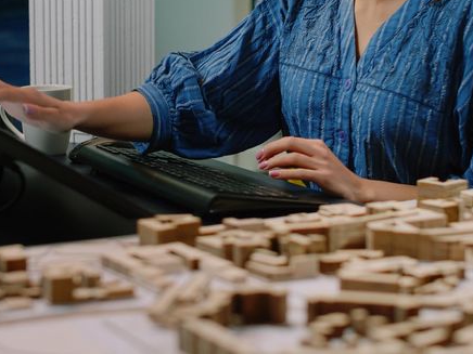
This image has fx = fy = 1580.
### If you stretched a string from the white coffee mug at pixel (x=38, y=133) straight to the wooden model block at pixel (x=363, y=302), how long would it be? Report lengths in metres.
1.11 m

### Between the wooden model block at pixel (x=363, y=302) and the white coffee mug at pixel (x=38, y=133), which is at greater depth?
the white coffee mug

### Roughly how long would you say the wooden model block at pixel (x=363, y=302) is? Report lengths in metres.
0.11 m

